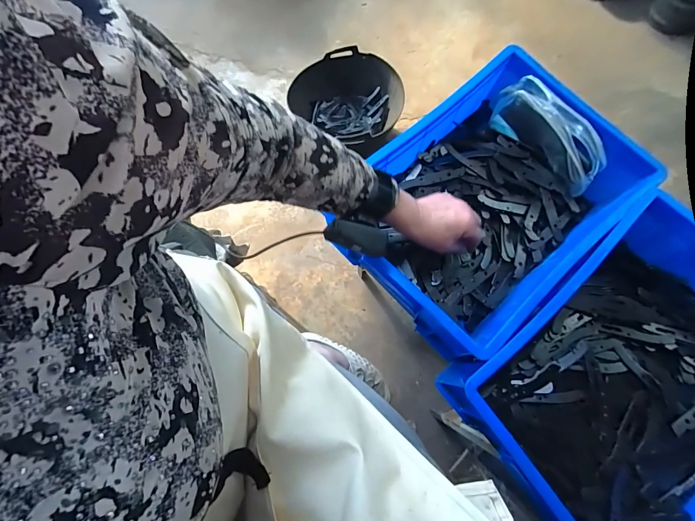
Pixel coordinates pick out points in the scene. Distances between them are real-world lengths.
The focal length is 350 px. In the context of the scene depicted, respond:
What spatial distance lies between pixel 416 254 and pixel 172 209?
0.43 m

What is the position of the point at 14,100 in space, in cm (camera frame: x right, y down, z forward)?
(-8.0, -3.8, 8.3)

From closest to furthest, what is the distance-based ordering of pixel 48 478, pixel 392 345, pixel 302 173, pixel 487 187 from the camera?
pixel 48 478
pixel 302 173
pixel 487 187
pixel 392 345

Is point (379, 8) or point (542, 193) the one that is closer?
point (542, 193)

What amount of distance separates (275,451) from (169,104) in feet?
0.97

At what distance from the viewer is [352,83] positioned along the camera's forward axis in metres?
1.34

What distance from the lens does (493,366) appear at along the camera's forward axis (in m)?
0.41

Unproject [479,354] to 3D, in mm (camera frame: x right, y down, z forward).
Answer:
(157, 111, 412)

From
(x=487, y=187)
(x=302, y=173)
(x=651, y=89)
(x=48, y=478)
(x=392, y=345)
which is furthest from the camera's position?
(x=651, y=89)

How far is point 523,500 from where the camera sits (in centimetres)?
42.6

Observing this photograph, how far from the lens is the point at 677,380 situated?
47.2cm

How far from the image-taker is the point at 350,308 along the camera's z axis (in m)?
1.23

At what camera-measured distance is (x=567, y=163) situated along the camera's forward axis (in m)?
0.53

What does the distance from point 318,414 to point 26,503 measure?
238 millimetres

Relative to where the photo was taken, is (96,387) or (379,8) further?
(379,8)

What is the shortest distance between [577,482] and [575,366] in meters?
0.14

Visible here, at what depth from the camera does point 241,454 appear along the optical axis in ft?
1.04

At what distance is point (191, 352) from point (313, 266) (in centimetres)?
107.3

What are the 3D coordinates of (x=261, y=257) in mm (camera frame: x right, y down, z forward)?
(-323, -10, 1307)

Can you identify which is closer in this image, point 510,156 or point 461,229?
point 461,229

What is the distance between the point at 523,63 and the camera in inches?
21.38

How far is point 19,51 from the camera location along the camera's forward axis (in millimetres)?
82

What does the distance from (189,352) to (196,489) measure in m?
0.07
